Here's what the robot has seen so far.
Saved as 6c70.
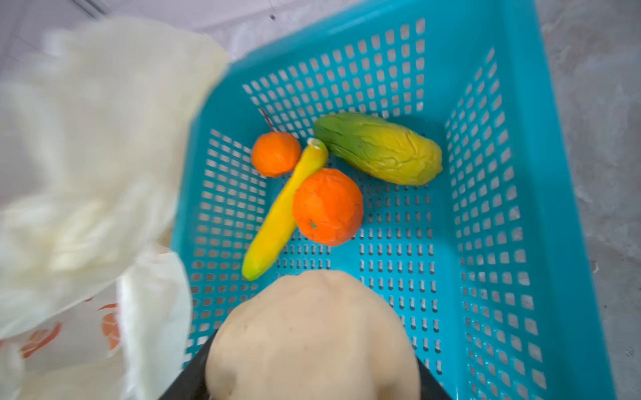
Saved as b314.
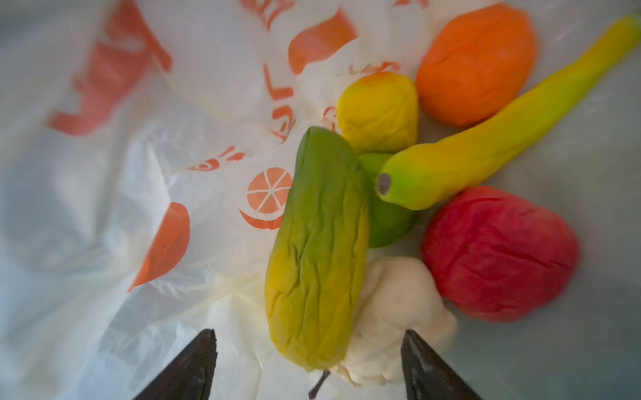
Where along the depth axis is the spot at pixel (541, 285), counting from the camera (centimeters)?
10.6 centimetres.

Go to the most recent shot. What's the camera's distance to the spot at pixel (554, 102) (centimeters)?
13.2 centimetres.

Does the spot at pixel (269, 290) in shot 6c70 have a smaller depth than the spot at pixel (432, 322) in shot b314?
Yes.

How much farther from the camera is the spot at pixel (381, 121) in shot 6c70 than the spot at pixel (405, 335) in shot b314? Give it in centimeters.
11.8 centimetres.

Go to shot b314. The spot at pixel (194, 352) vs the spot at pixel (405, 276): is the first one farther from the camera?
No.

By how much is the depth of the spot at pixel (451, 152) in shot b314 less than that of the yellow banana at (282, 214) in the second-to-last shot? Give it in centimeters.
12.3 centimetres.

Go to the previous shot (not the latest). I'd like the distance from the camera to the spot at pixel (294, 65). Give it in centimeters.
20.3 centimetres.

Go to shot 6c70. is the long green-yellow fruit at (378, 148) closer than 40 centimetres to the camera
Yes.

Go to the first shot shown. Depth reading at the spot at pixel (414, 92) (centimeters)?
21.1 centimetres.

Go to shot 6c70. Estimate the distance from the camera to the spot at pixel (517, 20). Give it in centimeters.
12.5 centimetres.

